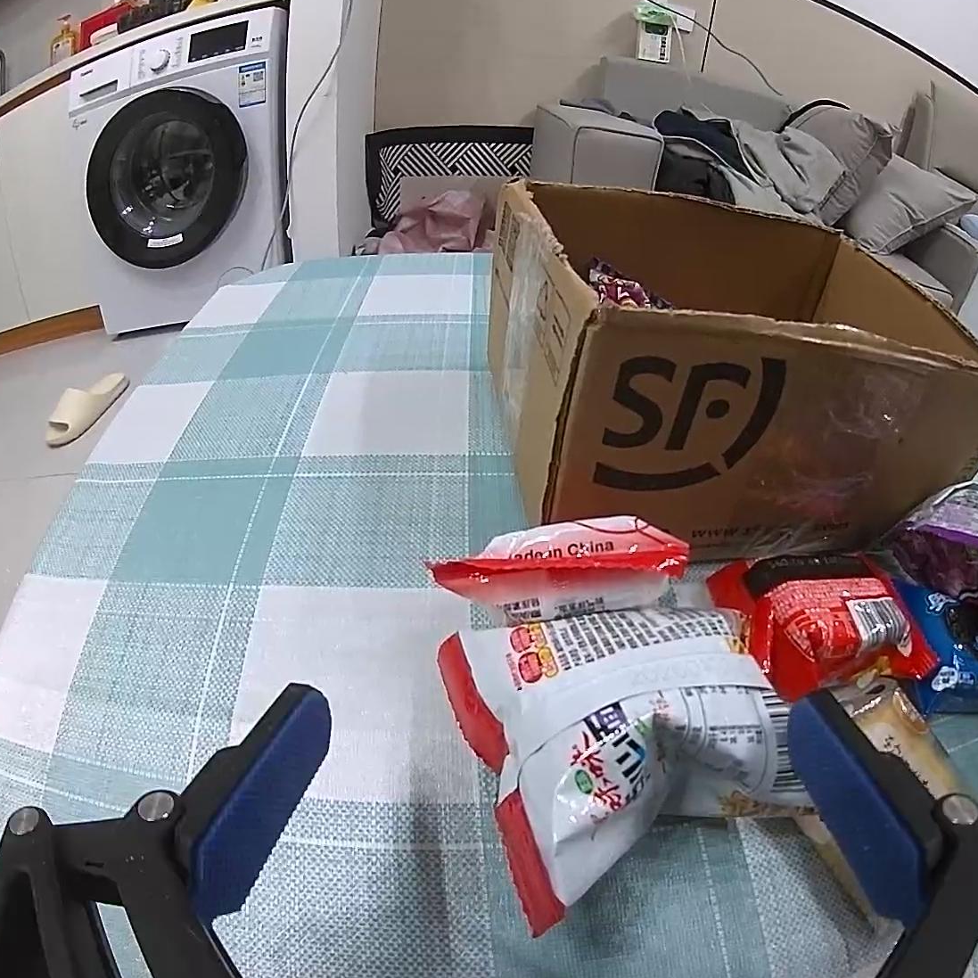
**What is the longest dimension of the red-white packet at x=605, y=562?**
It's about 0.075 m long.

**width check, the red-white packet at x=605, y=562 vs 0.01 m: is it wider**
yes

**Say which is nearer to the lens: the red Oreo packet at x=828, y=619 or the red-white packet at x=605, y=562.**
I'd say the red-white packet.

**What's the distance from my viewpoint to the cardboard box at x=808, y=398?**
It's about 0.177 m away.

